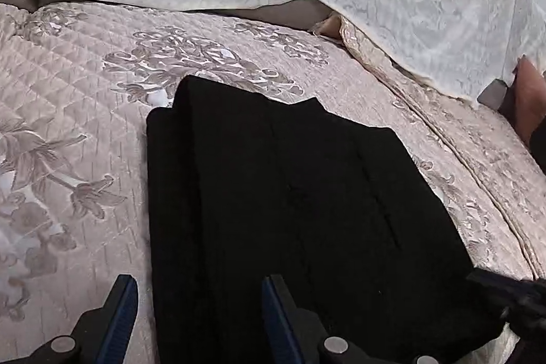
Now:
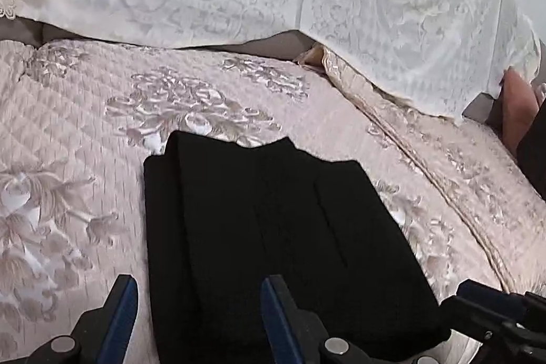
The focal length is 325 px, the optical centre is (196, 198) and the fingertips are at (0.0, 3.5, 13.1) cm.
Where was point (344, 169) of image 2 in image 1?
[380, 137]
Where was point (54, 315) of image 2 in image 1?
[22, 311]
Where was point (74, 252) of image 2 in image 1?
[53, 226]
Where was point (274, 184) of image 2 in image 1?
[305, 148]
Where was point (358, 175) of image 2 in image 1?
[396, 144]
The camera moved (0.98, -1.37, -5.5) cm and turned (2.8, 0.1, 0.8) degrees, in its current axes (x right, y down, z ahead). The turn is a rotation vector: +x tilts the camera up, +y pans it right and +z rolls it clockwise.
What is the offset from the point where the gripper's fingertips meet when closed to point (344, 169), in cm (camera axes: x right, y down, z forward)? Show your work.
Match in image 1: (380, 137)
Lens distortion: too large to triangulate
Depth ≈ 31.1 cm
Right of the camera ≈ 15.3 cm
Down from the camera ≈ -2.9 cm
From the fingertips = (right, down, depth) - fingertips = (15.3, -2.9, 31.1) - (0.0, 3.5, 13.1) = (15.3, -6.4, 18.0) cm
Between the fingers? no
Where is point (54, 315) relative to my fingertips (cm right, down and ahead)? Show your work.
Match in image 1: (22, 311)
Lens distortion: too large to triangulate
Depth ≈ 17.7 cm
Right of the camera ≈ -8.7 cm
Down from the camera ≈ 7.2 cm
From the fingertips = (right, down, depth) - fingertips = (-8.7, 7.2, 17.7) - (0.0, 3.5, 13.1) = (-8.7, 3.7, 4.6) cm
Between the fingers? no
